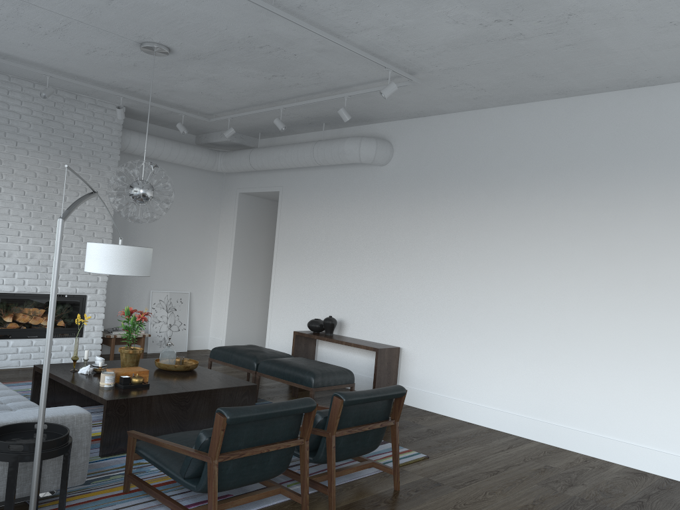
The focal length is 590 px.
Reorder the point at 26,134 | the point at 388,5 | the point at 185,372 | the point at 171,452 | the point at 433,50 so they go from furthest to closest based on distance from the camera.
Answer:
the point at 26,134 → the point at 185,372 → the point at 433,50 → the point at 388,5 → the point at 171,452

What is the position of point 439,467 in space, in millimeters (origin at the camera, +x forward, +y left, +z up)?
(4479, -755, -1614)

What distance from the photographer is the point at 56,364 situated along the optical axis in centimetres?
503

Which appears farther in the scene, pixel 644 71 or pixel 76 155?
pixel 76 155

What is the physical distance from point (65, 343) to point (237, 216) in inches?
121

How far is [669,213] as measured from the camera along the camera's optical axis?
486 centimetres

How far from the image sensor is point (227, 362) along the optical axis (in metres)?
6.33

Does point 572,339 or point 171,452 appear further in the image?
point 572,339

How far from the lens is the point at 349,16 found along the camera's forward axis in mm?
4170

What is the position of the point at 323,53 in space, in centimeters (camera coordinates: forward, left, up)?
(495, 14, 169)

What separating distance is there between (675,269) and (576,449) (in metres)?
1.77

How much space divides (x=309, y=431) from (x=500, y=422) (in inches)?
118

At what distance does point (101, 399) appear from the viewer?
4065 millimetres

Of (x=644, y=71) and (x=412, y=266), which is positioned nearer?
(x=644, y=71)

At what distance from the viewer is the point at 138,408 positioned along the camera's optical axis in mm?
4189

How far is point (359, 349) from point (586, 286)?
2785 millimetres

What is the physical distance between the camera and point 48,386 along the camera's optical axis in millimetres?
5012

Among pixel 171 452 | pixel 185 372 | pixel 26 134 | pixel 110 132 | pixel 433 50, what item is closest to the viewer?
pixel 171 452

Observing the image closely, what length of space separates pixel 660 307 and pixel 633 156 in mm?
1307

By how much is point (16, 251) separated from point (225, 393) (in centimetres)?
344

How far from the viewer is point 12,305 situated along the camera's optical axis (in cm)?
656

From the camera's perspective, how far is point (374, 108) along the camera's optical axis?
6.49 meters

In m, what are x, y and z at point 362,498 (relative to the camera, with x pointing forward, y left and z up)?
(3.73, -0.14, -1.54)
